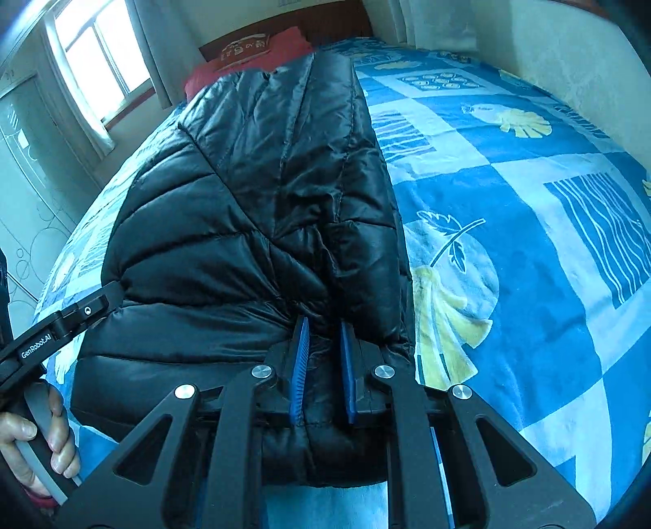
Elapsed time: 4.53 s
<question>Compute the depth difference, the spot at (155,81) minus the jacket at (244,211). Give it in inches. Round it. Don't use digits.</question>
<answer>Thirty-nine inches.</answer>
<question>whats closer to the camera the spot at (223,328) or the spot at (305,463)</question>
<answer>The spot at (305,463).</answer>
<question>Find the distance between the spot at (411,90) and the camera. Give it in inches. Round it. Don't use digits.</question>
<answer>Fourteen inches.</answer>
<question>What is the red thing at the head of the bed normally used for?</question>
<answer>Resting your head on</answer>
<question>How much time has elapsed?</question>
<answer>4.53 s</answer>
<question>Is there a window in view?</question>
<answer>Yes, there is a window at the upper left.</answer>
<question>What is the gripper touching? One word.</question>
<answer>Jacket</answer>
